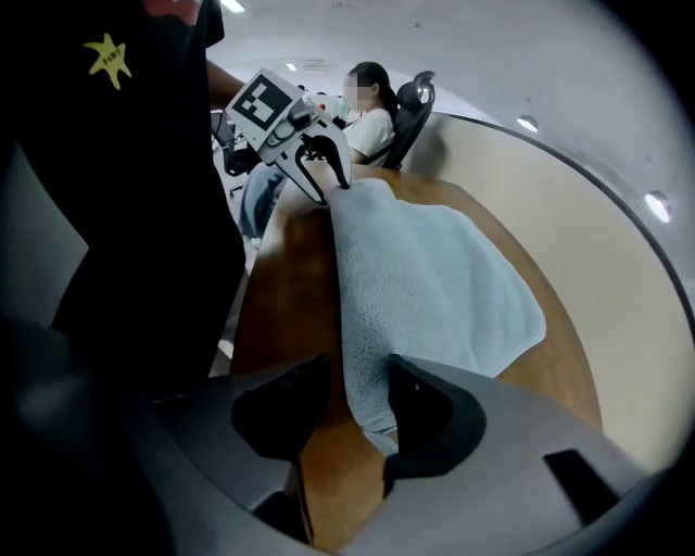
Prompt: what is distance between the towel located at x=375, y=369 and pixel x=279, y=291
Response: Approx. 109 millimeters.

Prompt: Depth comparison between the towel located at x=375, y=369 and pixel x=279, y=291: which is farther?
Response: Pixel x=279, y=291.

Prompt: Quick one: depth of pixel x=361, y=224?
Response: Approx. 162 millimeters.

